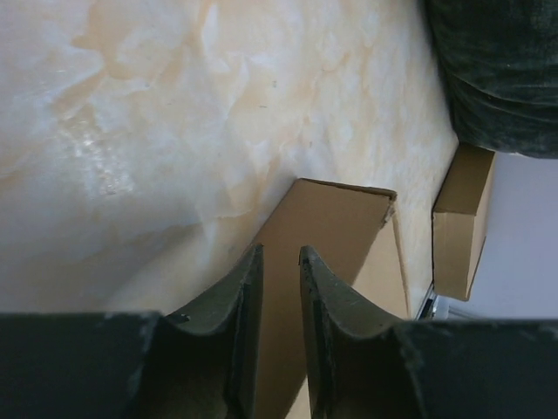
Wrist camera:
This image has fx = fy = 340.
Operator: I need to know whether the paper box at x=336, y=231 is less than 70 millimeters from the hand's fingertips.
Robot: Yes
